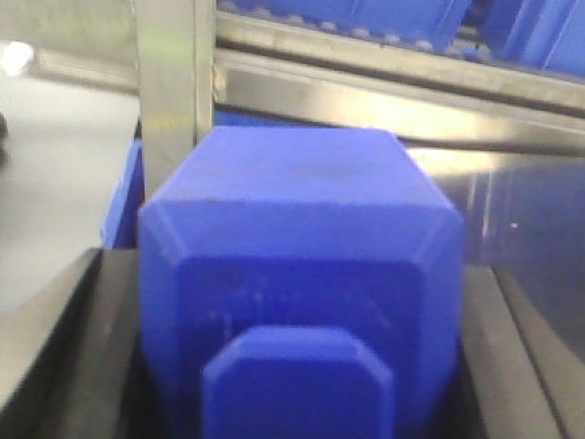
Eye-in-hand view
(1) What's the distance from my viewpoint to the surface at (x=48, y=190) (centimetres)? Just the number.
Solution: 160.7
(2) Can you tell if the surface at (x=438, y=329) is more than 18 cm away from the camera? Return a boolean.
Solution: false
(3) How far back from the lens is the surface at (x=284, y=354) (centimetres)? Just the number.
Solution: 7.4
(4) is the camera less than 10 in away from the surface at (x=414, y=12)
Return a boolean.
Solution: false
